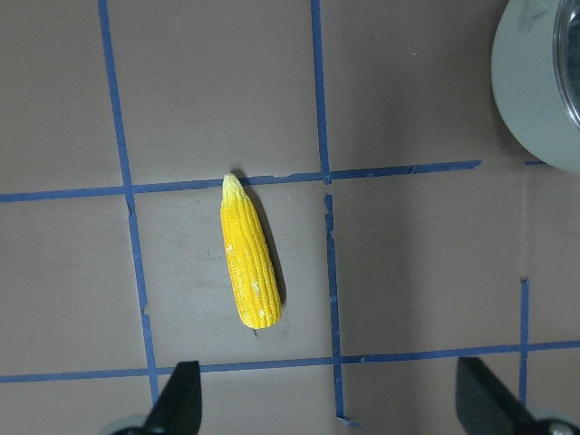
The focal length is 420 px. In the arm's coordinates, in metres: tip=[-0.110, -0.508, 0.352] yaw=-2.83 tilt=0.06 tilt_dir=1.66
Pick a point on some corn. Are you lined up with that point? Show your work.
Corn: at (250, 267)
Spot straight below the gripper: (306, 219)
Offset right in the picture ≈ -0.067 m
Offset up in the picture ≈ -0.053 m
Picture right, in the arm's axes = (cos(yaw), sin(yaw)) = (cos(-2.83), sin(-2.83)) = (-0.952, -0.307)
Picture up, in the arm's axes = (-sin(yaw), cos(yaw)) = (0.307, -0.952)
Move = offset right × picture right + offset up × picture up = -0.067 × (-0.952, -0.307) + (-0.053) × (0.307, -0.952) = (0.048, 0.071) m
New position = tip + move = (-0.110, -0.508) + (0.048, 0.071) = (-0.062, -0.437) m
Length of the move = √(0.048² + 0.071²) = 0.086 m
Lined up (within 0.02 m)? 0.086 ≥ 0.02, so no
